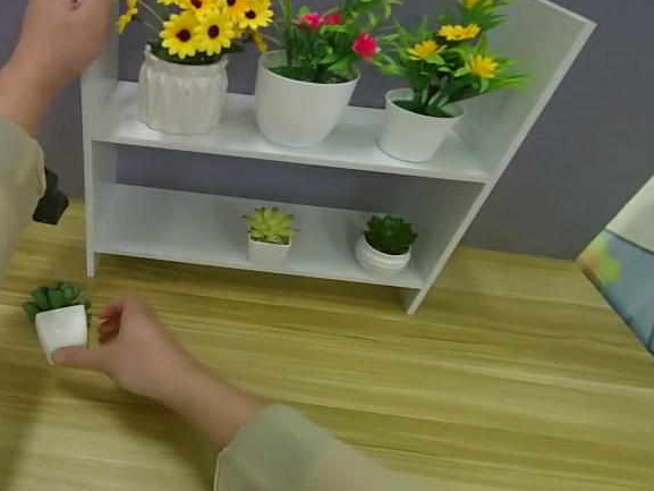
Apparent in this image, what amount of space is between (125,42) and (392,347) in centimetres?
50.5

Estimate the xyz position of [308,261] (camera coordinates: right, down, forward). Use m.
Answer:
(-0.023, 0.021, 0.646)

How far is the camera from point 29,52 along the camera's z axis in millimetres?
339

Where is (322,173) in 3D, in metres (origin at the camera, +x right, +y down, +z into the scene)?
(-0.004, -0.110, 0.725)

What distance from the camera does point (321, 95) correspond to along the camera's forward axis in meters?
0.502

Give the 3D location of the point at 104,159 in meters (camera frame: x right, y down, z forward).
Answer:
(-0.297, -0.129, 0.648)

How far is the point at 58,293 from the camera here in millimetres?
491

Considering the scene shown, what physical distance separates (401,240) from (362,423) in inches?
8.96

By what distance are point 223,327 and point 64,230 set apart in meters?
0.271

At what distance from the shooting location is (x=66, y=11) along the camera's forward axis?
1.143 feet

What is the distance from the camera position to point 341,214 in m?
0.741

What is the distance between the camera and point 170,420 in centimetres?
48.0

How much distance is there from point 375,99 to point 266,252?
22.0 cm

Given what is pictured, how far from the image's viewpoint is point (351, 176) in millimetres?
740

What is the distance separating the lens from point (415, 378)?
0.611m

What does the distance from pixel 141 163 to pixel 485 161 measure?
1.342 feet

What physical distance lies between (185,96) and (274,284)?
0.300m

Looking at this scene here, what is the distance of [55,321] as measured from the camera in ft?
1.577
